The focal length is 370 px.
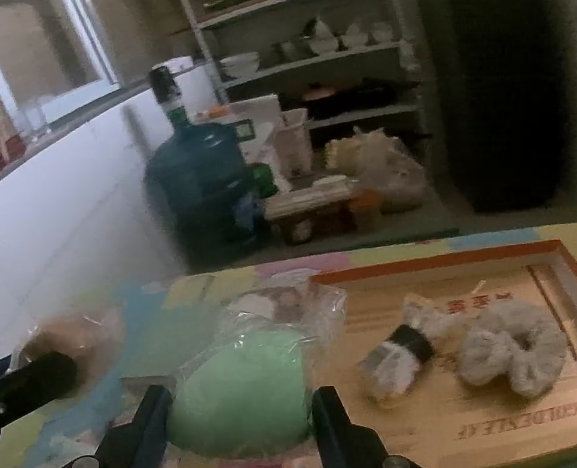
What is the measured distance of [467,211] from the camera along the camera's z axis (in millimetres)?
1897

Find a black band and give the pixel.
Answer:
[413,342]

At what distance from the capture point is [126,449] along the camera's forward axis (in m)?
0.071

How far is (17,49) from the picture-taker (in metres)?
0.760

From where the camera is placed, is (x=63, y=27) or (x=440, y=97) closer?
(x=63, y=27)

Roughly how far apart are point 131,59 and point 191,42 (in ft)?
1.355

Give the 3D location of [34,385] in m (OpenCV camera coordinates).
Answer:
(-0.098, 0.055, 0.109)

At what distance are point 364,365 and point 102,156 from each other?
0.791 metres

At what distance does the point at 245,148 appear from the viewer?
129.5 cm

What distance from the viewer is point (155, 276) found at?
3.027 feet

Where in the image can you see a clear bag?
[244, 403]

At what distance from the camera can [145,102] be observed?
106.8 cm

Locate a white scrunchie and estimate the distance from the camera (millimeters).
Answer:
[512,353], 237 millimeters

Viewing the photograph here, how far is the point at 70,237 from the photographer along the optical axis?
64.4cm

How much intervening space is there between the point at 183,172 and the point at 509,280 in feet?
2.744

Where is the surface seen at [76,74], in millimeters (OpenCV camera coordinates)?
(-669, -568, 1002)

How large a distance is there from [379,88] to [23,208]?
175.8 centimetres

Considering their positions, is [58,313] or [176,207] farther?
[176,207]

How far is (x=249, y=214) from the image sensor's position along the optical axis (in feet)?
3.459

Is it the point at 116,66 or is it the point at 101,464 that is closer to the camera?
the point at 101,464

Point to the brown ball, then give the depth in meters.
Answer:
(70, 336), 0.131 meters
